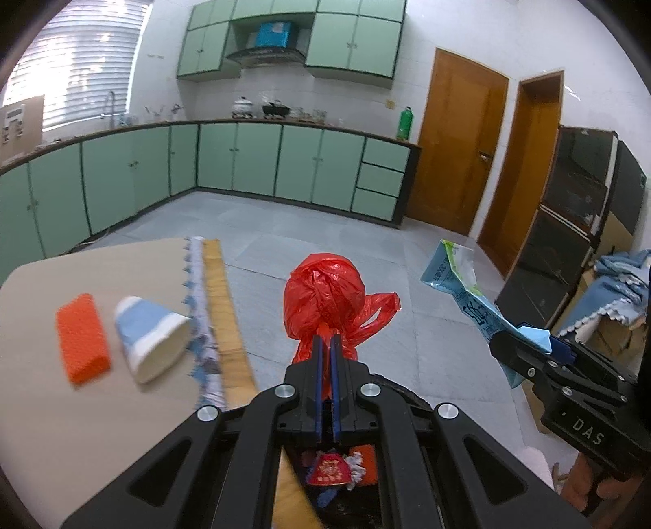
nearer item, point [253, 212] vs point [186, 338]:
point [186, 338]
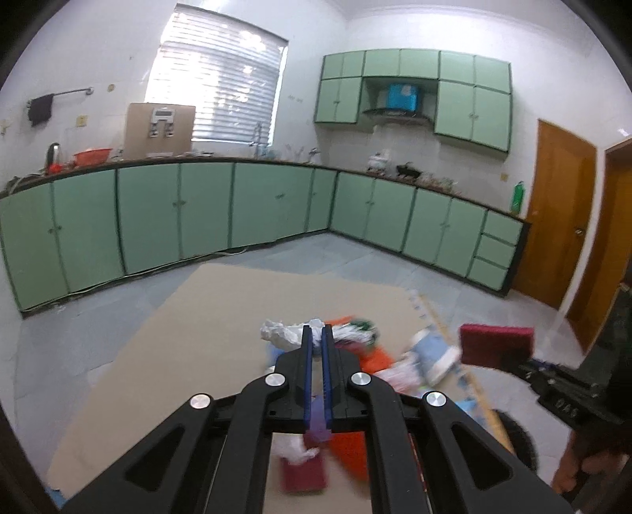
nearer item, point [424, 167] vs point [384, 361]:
point [384, 361]
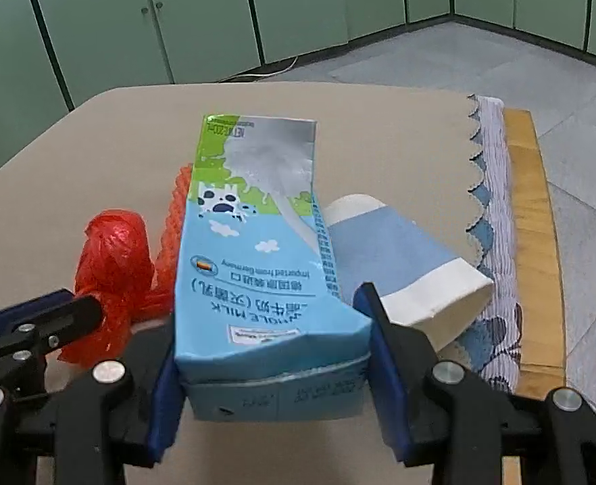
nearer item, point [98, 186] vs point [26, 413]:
point [26, 413]
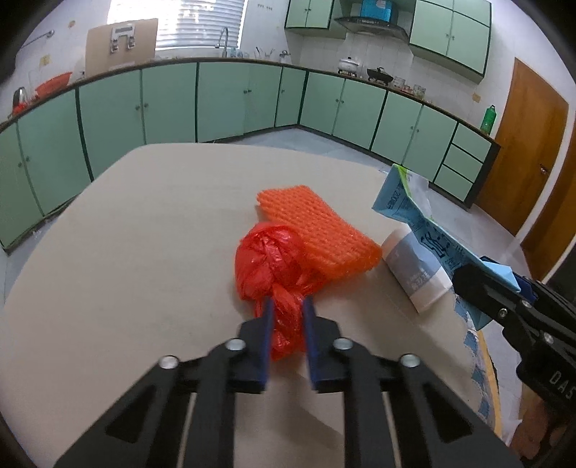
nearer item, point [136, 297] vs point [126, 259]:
point [136, 297]
